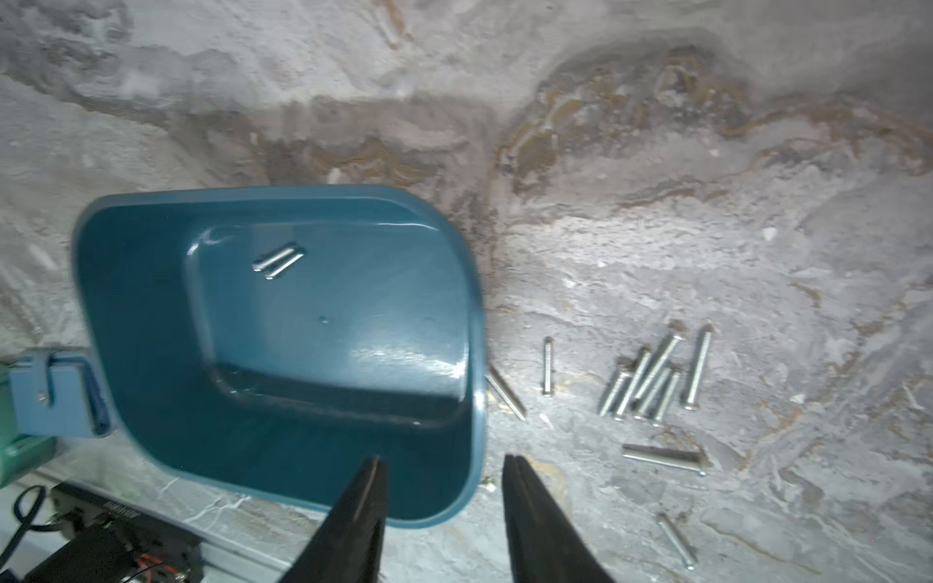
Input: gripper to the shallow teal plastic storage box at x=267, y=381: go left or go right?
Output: The answer is left.
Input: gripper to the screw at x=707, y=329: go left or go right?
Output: The answer is right.
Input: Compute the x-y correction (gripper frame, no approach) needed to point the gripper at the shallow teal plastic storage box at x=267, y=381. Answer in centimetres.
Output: You'd move 14.4 cm to the left and 8.9 cm down.
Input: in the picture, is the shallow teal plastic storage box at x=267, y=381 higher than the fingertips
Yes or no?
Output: Yes.
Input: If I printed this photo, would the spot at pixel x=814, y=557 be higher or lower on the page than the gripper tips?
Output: The spot at pixel x=814, y=557 is lower in the photo.
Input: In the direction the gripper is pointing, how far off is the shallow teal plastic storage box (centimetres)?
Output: 13.6 cm from the fingertips.
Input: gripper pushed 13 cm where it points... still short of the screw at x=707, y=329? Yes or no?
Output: No.
